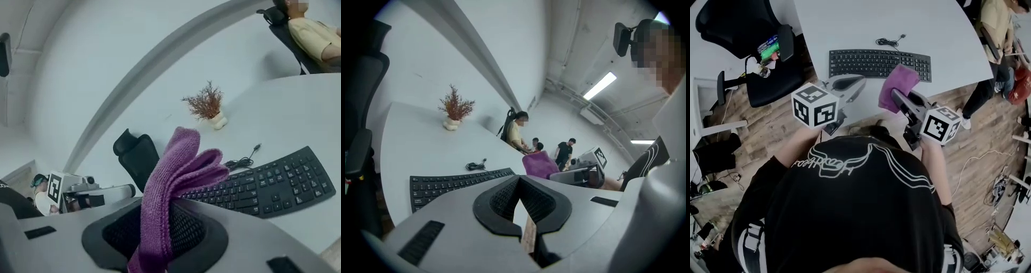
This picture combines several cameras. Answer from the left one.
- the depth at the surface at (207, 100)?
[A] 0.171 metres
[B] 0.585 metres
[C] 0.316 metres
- [B] 0.585 metres
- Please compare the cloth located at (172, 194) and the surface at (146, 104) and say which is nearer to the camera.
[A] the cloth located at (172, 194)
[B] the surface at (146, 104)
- [A] the cloth located at (172, 194)
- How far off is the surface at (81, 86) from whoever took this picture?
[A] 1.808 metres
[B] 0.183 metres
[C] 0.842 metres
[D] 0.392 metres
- [C] 0.842 metres
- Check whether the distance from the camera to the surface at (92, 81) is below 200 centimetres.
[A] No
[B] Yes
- [B] Yes
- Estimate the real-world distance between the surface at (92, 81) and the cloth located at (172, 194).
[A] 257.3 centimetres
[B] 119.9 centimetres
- [B] 119.9 centimetres
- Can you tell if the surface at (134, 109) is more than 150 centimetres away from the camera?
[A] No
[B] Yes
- [A] No
